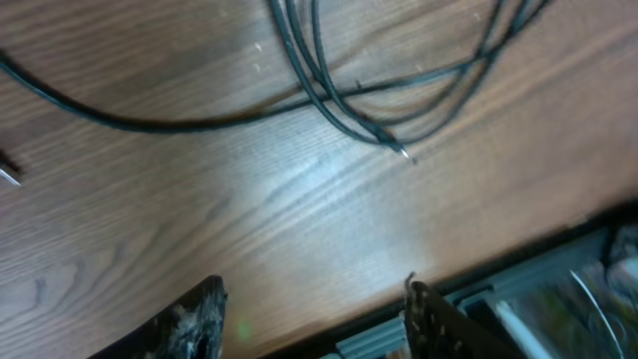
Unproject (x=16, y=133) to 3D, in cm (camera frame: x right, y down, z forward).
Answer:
(-15.5, -2.4, 16.4)

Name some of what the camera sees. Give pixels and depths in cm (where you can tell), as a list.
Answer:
- cables (329, 95)
- metal rail (558, 274): 35.9 cm

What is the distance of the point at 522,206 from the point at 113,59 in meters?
0.336

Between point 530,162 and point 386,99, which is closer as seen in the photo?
point 386,99

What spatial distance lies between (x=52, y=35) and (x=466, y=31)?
21.4 centimetres

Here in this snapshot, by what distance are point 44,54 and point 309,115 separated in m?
0.132

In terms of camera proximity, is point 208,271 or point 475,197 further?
point 475,197

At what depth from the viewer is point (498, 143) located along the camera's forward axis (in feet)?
0.815

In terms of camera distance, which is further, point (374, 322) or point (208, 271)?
point (374, 322)

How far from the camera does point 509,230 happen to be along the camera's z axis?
0.319 m

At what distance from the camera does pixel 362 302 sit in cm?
32.9

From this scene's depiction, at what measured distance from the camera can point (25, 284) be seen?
218 millimetres

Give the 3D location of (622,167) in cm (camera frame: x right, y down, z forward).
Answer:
(28.6, -1.2, 30.3)

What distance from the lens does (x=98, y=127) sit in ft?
0.565

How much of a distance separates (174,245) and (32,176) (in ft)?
0.300

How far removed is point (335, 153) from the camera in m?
0.218

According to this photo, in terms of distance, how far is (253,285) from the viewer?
275 mm

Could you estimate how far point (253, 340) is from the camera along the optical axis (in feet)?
1.053
